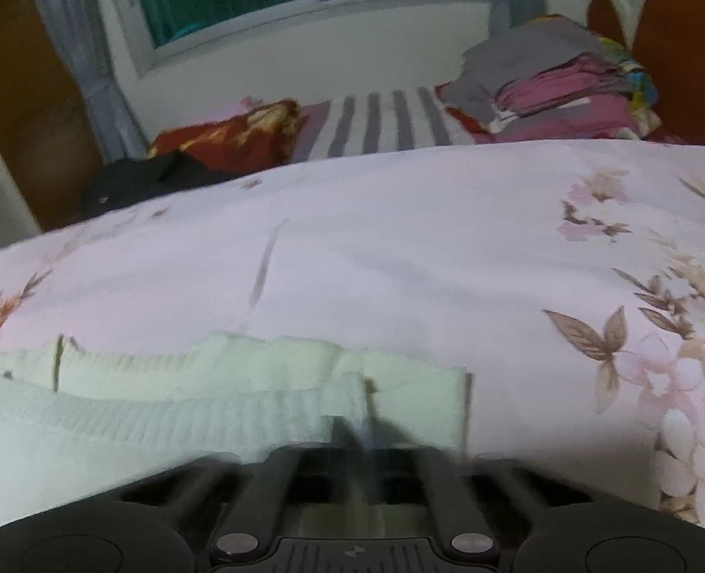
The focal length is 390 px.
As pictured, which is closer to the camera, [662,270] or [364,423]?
[364,423]

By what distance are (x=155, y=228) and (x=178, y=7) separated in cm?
175.1

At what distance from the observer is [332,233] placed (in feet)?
0.920

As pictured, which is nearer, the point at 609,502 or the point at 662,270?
the point at 609,502

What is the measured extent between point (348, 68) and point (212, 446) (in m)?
1.751

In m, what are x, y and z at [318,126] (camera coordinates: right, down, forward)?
(-0.122, -0.580, 1.363)

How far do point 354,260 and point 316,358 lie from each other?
0.079m

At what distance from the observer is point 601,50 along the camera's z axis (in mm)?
877

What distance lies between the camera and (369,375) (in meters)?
0.182

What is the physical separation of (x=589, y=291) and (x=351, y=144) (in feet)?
3.547

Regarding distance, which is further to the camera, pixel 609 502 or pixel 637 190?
pixel 637 190

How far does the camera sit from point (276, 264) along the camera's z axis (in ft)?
0.874

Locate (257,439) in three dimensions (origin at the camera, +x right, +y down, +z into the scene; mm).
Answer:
(-38, 61, 149)

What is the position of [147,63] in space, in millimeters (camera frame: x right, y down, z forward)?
(-974, -1109, 1530)

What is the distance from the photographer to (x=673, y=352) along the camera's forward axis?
157mm

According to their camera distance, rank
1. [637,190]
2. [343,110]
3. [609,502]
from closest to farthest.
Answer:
[609,502], [637,190], [343,110]

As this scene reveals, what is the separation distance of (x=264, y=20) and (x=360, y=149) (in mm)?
941

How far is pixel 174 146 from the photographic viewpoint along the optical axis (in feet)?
4.117

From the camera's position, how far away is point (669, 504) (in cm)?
10.9

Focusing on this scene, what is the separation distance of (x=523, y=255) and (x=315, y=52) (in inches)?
65.48

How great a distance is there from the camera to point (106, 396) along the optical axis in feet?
0.676

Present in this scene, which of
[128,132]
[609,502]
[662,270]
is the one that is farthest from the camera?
[128,132]

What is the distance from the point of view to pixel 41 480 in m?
0.158
